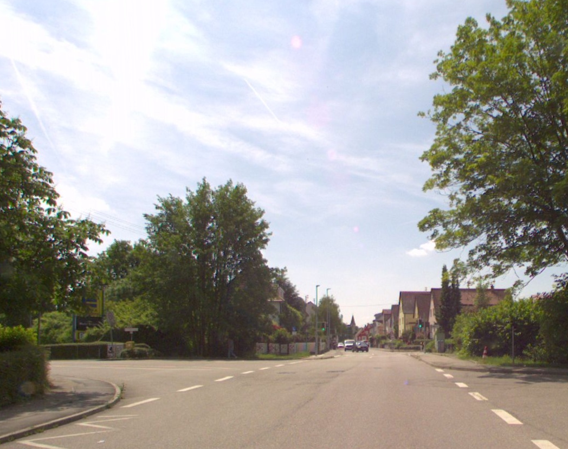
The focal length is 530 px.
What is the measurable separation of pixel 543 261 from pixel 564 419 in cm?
1796

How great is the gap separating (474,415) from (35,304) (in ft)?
41.2

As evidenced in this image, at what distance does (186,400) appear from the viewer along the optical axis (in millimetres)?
12846

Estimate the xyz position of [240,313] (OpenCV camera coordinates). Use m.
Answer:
(-3.26, 7.21, 43.83)

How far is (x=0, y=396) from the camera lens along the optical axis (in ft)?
39.1

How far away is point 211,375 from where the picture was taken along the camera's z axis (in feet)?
68.1

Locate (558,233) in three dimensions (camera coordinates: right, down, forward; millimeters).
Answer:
(11717, 232, 20983)

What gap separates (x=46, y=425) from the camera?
9608mm

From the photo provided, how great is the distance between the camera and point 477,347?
27.6 m

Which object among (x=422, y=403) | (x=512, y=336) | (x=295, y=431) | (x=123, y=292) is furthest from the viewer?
(x=123, y=292)

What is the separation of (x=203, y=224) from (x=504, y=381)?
34.2 metres

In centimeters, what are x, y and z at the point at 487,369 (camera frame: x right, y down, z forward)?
(799, 547, 1896)

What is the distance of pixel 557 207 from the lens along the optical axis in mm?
16933

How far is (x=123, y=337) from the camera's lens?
159 feet

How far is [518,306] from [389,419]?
2055cm

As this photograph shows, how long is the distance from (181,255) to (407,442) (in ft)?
124

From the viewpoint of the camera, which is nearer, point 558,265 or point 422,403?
point 422,403

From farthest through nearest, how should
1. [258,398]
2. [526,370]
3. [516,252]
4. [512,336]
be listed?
[512,336], [516,252], [526,370], [258,398]

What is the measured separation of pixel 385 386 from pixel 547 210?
10909 mm

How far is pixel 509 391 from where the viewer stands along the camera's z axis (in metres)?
12.3

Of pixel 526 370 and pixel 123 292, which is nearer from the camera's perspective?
pixel 526 370

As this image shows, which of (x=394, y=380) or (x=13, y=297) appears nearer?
(x=13, y=297)

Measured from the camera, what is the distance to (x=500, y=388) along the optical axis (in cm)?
1325
